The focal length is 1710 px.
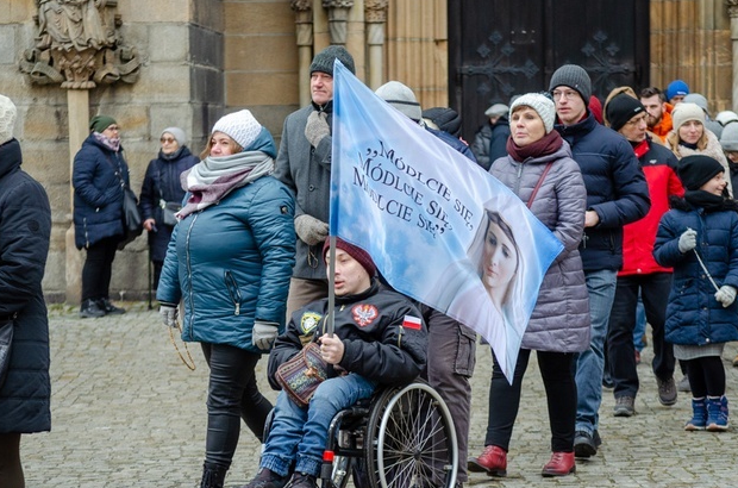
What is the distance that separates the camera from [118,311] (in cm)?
1501

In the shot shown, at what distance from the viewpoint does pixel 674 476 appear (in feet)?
26.1

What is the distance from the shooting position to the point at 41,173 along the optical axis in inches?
614

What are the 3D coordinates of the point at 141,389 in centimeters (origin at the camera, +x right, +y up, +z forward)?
(-149, -95, 1112)

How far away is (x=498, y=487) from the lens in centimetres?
778

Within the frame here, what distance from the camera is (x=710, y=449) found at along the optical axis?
8.74 m

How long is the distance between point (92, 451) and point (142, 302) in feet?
21.6

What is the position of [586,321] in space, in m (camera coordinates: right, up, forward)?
(1.01, -0.36, 7.94)

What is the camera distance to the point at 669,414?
1001 cm

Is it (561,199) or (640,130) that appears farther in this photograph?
(640,130)

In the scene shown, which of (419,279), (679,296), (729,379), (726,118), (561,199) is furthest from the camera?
(726,118)

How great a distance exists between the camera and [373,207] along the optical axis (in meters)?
6.51

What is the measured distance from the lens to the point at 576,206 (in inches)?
311

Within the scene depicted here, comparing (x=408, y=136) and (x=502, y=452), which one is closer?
(x=408, y=136)

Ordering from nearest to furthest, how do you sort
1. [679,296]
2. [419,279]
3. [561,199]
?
[419,279] < [561,199] < [679,296]

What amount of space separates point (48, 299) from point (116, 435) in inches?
249

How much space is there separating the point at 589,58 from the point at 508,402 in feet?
34.8

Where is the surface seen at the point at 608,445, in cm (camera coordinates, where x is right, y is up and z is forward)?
(126, -106, 893)

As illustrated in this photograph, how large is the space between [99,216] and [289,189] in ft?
24.4

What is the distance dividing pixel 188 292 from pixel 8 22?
880cm

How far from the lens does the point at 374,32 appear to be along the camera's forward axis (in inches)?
683

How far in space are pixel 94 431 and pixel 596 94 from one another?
31.8 ft

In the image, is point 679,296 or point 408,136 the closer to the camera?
point 408,136
